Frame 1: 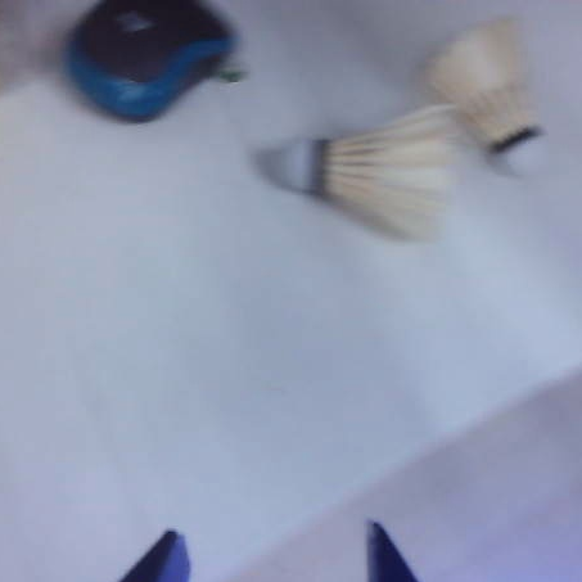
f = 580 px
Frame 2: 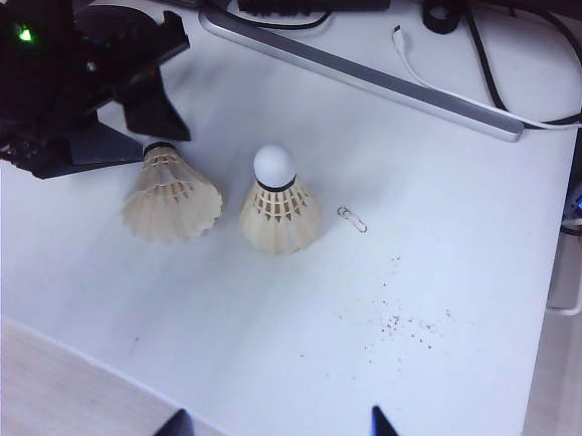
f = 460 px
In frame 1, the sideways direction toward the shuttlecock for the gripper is right.
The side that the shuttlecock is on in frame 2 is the left.
